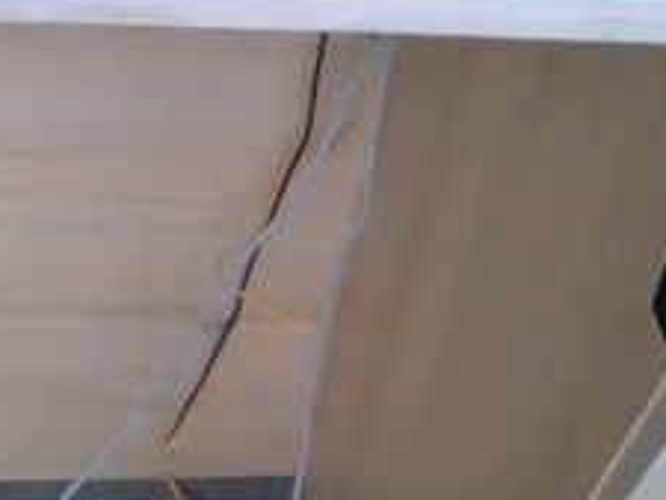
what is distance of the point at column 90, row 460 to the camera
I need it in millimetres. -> 1184 mm
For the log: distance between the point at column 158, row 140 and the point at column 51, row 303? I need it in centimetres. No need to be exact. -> 24 cm
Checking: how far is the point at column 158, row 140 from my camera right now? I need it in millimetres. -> 875 mm
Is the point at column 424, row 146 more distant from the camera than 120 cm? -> no
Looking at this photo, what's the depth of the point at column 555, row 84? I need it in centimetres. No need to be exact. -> 56 cm
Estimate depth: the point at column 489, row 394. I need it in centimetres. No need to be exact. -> 64 cm
